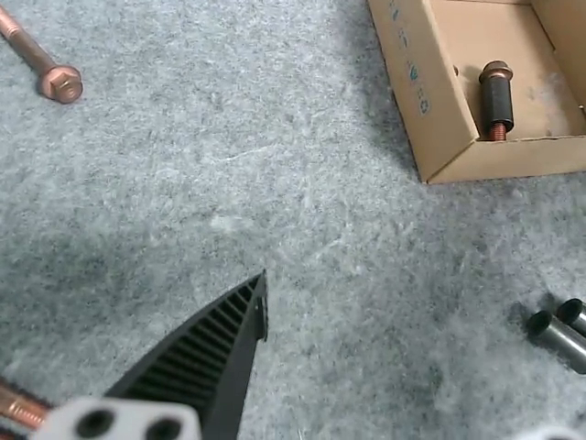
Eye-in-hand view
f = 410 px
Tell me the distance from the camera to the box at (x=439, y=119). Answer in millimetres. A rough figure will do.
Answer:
227 millimetres.
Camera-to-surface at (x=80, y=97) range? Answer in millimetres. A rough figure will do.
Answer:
223 millimetres.
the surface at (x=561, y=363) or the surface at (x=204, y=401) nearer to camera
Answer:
The surface at (x=204, y=401).
